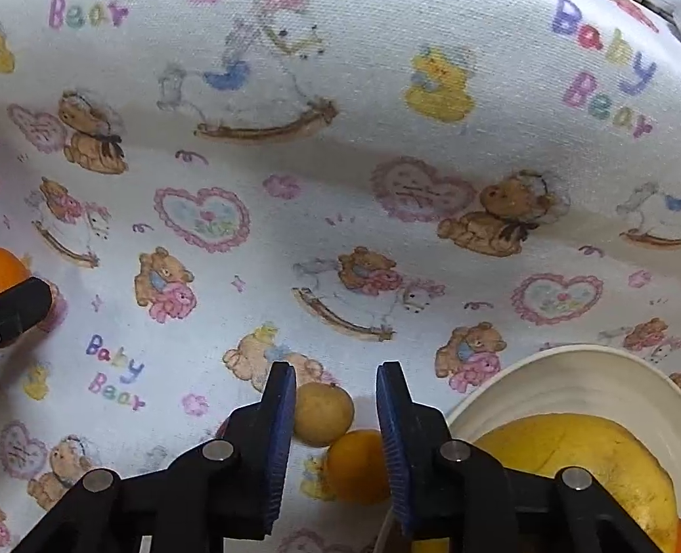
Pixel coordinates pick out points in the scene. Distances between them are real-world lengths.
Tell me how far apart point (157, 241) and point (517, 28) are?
14.0 cm

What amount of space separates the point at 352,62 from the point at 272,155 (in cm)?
3.6

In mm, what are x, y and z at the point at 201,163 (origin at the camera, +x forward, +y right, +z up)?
(112, -41, 33)

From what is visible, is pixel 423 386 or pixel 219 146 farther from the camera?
pixel 423 386

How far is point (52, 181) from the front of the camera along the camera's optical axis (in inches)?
5.06

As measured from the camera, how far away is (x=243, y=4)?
70mm

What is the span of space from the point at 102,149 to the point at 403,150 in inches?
3.76

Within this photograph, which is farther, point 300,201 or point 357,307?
point 357,307

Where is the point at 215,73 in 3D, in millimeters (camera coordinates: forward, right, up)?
(84, -30, 48)

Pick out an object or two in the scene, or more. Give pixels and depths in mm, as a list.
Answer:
- small orange fruit (354, 467): 124 mm
- small yellow-brown fruit (323, 412): 136 mm
- large yellow fruit (586, 457): 82 mm
- white bowl (657, 391): 148 mm

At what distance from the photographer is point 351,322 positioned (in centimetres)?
15.8

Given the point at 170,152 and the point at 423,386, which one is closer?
the point at 170,152

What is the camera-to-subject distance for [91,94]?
0.091 meters

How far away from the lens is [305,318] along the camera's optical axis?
159 millimetres

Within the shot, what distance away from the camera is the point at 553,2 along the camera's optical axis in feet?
0.206

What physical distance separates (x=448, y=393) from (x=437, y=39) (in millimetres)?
135

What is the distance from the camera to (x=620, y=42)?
64 mm

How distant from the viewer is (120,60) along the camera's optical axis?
0.081 meters
